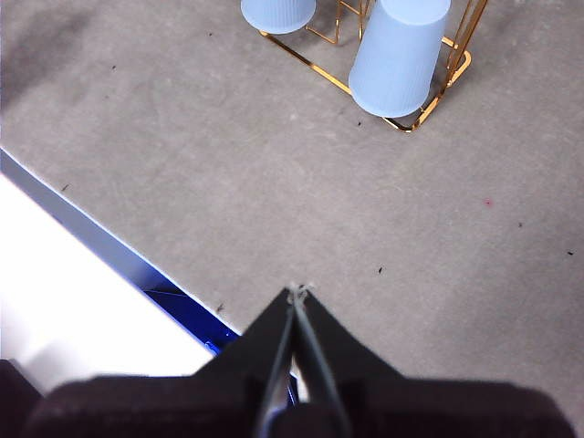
The picture puts the point at (111, 69) at a depth of 49cm.
The picture puts the point at (451, 231) at a depth of 42cm.
The picture puts the point at (373, 106) at a depth of 41cm.
